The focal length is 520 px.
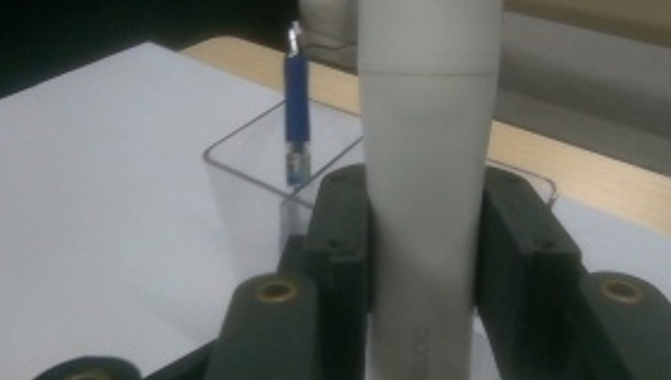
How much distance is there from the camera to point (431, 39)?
0.073 m

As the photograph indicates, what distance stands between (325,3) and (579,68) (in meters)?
1.258

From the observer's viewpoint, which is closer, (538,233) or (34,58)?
(538,233)

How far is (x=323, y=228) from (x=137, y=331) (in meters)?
0.223

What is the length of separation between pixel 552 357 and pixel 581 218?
0.903 ft

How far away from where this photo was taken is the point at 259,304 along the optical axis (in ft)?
0.220

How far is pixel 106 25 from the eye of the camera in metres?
1.054

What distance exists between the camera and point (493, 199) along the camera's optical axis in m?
0.085

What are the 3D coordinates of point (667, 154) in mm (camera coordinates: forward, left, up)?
(1550, -1045, 112)

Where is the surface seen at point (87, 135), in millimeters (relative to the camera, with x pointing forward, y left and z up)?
(417, 192, 43)

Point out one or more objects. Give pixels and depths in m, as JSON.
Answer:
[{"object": "white tube", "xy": [431, 233], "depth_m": 0.085}]

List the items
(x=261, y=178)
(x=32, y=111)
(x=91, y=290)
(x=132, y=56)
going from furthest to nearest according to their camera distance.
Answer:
(x=132, y=56), (x=32, y=111), (x=91, y=290), (x=261, y=178)

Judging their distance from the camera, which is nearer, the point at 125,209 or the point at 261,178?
the point at 261,178

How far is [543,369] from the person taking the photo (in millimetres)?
76

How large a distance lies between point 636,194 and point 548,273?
0.355m

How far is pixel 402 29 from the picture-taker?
7.4cm

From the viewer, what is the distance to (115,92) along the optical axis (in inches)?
18.54

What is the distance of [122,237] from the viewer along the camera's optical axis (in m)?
0.324
